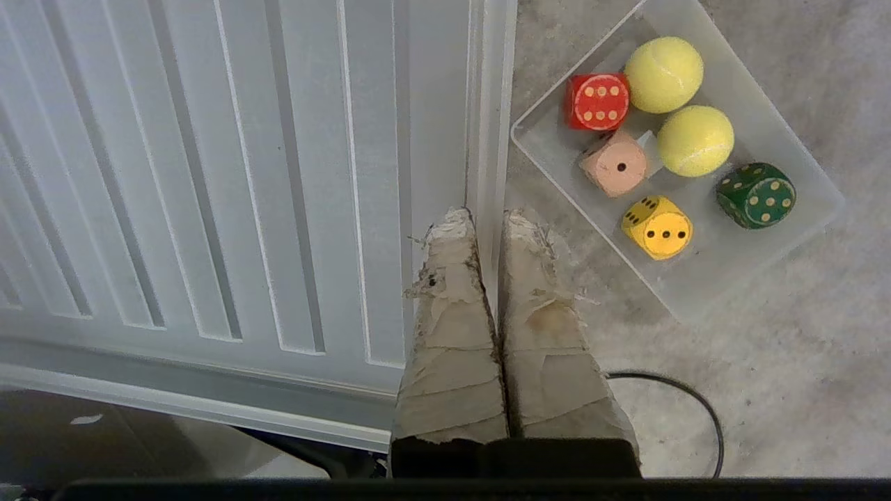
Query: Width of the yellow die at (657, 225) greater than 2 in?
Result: Yep.
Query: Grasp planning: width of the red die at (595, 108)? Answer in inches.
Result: About 2.1 in.
